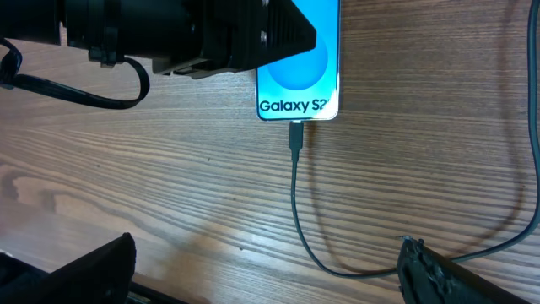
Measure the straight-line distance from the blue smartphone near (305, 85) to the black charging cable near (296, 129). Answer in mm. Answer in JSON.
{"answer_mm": 39}
